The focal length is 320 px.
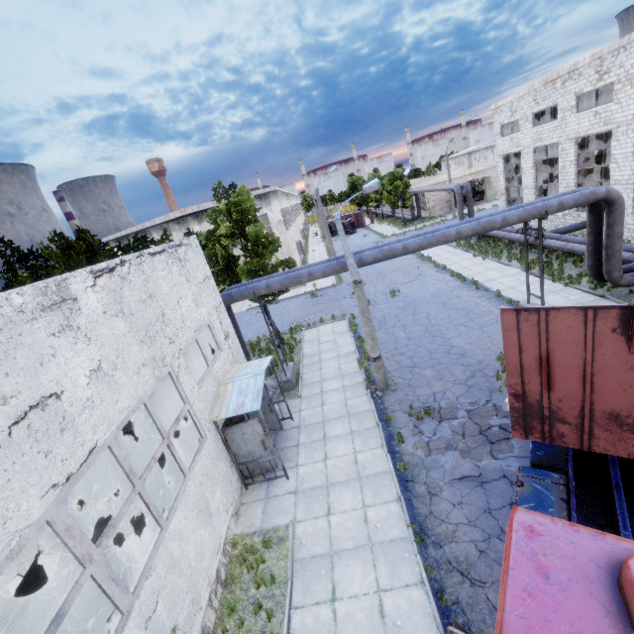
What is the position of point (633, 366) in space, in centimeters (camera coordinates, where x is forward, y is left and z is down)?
(414, -413, 64)

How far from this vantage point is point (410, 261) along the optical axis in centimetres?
3084

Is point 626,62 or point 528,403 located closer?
point 528,403

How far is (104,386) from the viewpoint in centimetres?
588

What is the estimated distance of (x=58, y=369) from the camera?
5070 millimetres

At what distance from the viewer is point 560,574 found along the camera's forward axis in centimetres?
333

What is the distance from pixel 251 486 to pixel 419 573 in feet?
18.6

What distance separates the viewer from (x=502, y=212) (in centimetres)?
1365

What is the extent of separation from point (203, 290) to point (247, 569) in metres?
8.40

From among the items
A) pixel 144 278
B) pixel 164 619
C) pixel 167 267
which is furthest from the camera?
pixel 167 267

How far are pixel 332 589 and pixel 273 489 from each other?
351cm

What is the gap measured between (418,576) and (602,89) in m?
42.7

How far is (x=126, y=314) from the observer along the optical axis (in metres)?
7.01

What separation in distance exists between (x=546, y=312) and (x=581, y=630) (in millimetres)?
3361

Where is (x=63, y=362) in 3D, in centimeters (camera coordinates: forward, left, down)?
(520, 415, 74)

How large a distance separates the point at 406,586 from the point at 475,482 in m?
3.18

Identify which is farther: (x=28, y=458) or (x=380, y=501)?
(x=380, y=501)

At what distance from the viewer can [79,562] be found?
466 centimetres

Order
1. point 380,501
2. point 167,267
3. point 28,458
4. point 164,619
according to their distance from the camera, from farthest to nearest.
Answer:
point 167,267 > point 380,501 > point 164,619 > point 28,458

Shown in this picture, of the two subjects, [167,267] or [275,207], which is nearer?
[167,267]

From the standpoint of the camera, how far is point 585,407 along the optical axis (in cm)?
471

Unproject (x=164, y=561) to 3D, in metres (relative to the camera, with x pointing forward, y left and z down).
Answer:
(6.21, 2.98, 4.78)

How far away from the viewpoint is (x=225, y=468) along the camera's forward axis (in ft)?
31.4
